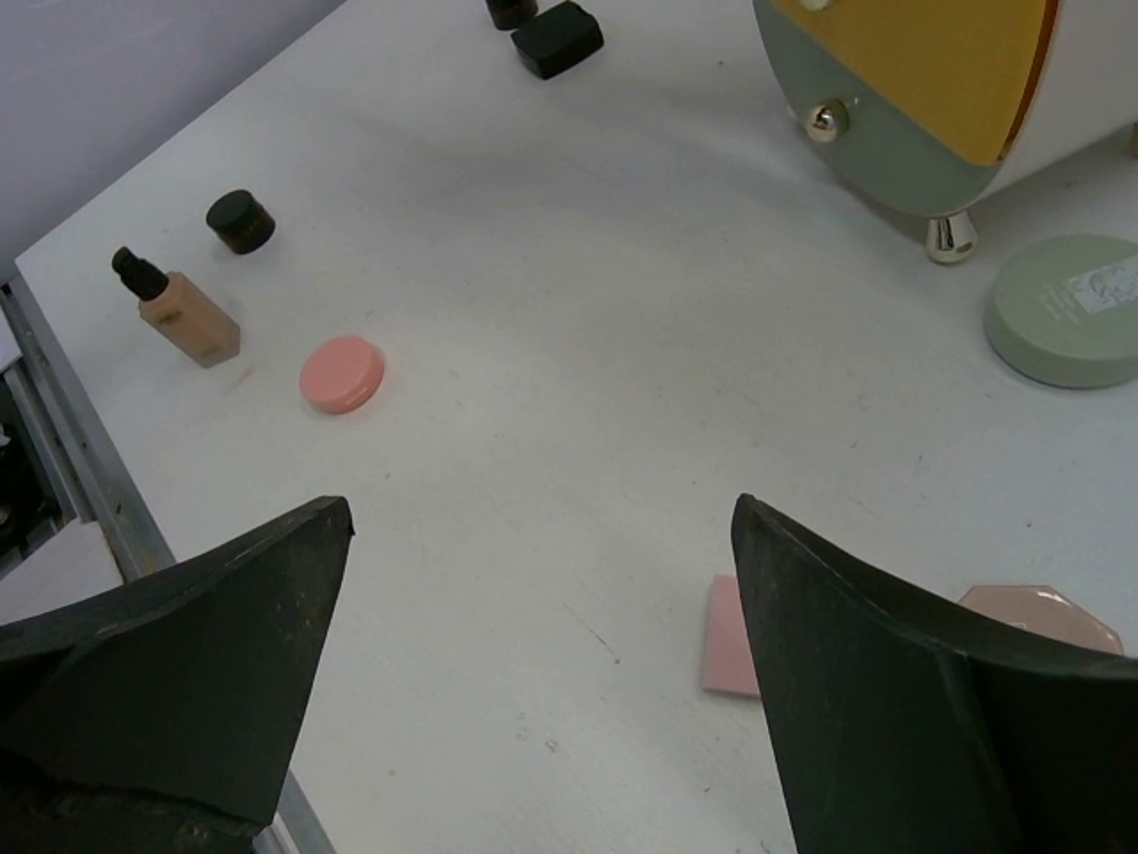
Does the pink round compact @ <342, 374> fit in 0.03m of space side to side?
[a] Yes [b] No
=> [b]
